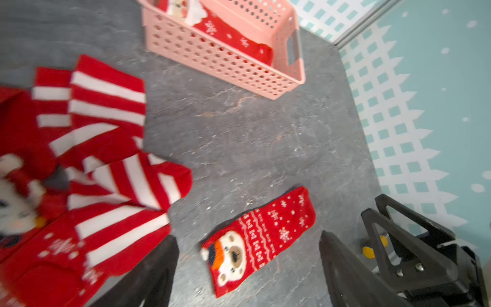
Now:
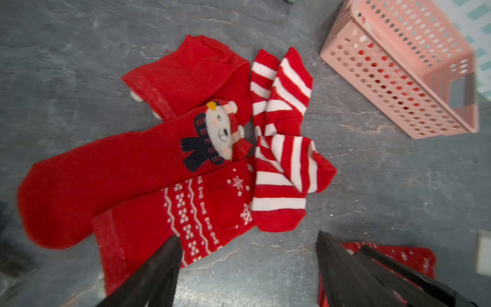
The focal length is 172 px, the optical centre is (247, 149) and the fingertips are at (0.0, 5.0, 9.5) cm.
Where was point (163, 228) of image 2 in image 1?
out of view
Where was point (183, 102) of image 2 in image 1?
out of view
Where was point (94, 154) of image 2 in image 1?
out of view
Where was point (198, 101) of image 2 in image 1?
out of view
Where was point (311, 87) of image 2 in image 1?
[144, 89]
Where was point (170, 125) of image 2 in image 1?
out of view
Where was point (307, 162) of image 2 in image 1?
[156, 176]
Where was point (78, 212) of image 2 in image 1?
out of view
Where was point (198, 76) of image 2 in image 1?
out of view
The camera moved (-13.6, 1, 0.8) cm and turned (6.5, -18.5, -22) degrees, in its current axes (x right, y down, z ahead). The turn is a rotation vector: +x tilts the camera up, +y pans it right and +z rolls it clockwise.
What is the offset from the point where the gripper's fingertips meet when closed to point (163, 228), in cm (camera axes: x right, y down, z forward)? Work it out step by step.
Same point in image 1: out of view, so can't triangulate
Estimated depth ≈ 17.5 cm
Right of the camera ≈ -8.5 cm
Down from the camera ≈ 7.6 cm
From the fingertips = (right, down, depth) - fingertips = (-8.5, 7.6, 17.5) - (0.0, 5.0, 9.5) = (-8.5, 2.6, 8.0) cm
Would the fingertips close on that exact spot? no
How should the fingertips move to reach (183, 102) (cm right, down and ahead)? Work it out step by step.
Same point in image 1: out of view, so can't triangulate
Estimated depth ≈ 19.9 cm
Right of the camera ≈ -7.4 cm
Down from the camera ≈ -5.1 cm
From the fingertips = (right, down, depth) - fingertips = (-7.4, -5.1, 19.9) - (0.0, 5.0, 9.5) = (-7.4, -10.1, 10.4) cm
Would the fingertips close on that exact spot? no
